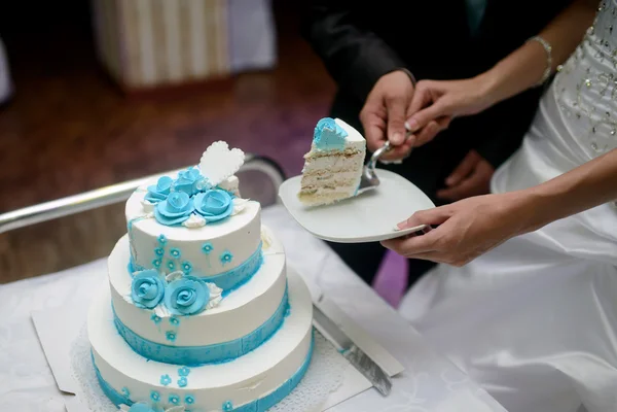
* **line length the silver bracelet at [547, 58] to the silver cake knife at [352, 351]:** 0.49m
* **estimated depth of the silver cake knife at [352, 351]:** 1.31m
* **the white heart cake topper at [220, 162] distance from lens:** 1.21m
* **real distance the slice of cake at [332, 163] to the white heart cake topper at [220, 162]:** 0.14m
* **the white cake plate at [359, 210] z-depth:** 1.29m
